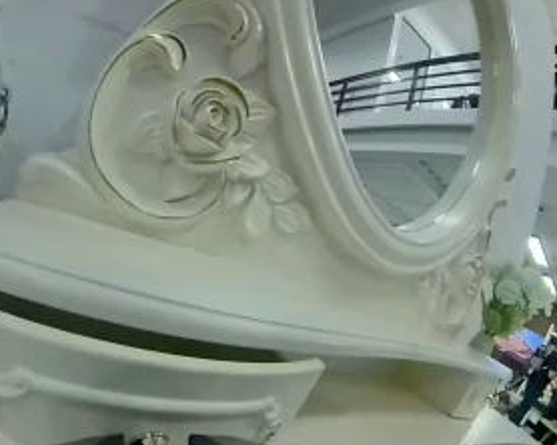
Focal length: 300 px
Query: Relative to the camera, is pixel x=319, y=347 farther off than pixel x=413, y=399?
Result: Nope.
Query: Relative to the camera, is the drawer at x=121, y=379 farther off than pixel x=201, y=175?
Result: Nope.
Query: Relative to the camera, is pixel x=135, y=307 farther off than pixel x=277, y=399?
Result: Nope.
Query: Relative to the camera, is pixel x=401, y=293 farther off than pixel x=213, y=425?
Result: Yep.
